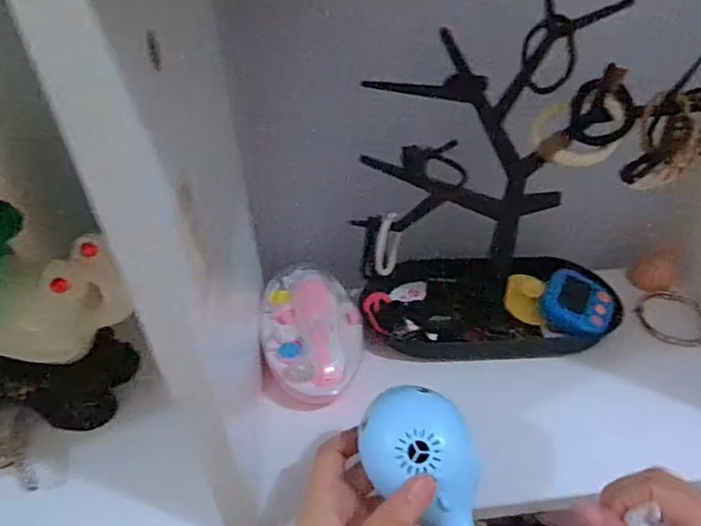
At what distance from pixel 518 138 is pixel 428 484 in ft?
0.807

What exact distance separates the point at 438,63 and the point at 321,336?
21.3 centimetres

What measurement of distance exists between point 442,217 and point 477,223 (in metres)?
0.033

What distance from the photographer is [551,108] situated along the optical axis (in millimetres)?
382

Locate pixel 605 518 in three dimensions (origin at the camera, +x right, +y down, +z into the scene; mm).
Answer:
(135, 134, 268)

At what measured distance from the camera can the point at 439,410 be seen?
0.313 m

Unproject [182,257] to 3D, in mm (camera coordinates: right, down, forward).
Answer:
(-71, -1, 242)

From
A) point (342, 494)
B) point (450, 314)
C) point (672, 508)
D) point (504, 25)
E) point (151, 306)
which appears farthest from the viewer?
point (450, 314)

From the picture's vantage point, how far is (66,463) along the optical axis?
38.8 centimetres

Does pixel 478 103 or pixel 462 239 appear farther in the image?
pixel 462 239

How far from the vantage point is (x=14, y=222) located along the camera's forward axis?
0.389 m

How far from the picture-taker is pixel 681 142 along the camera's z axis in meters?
0.379

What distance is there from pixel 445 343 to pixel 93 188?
32.9 centimetres

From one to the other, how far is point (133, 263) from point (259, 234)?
0.768 ft

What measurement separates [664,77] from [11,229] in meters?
0.448

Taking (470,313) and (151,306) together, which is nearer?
(151,306)

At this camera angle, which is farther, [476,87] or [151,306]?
[476,87]

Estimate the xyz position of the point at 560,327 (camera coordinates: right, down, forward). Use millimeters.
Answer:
(178, 55, 448)

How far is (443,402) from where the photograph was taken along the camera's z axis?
0.317 meters

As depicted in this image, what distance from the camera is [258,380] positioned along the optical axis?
1.441 ft

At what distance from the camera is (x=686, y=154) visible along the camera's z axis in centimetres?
38.3

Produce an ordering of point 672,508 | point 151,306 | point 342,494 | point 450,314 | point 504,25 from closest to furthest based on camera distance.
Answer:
point 151,306 → point 672,508 → point 342,494 → point 504,25 → point 450,314

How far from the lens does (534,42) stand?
356mm
